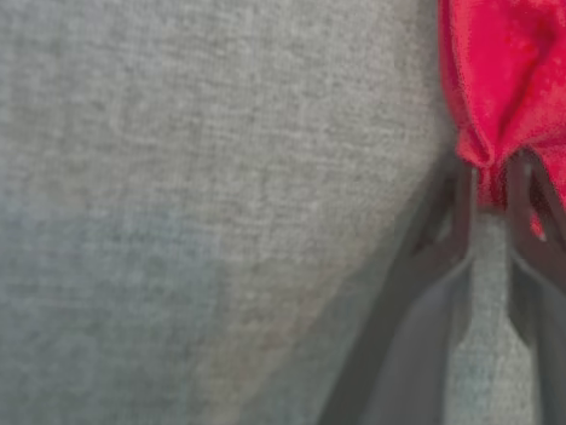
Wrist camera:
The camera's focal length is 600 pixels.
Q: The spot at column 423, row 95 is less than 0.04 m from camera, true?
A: No
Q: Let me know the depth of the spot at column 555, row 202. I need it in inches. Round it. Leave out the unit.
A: 3
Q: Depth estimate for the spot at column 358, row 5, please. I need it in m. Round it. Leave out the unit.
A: 0.09
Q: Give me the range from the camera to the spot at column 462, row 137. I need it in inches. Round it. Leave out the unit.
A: 4
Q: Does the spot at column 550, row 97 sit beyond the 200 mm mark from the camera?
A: No
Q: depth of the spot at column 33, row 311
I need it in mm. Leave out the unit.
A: 89
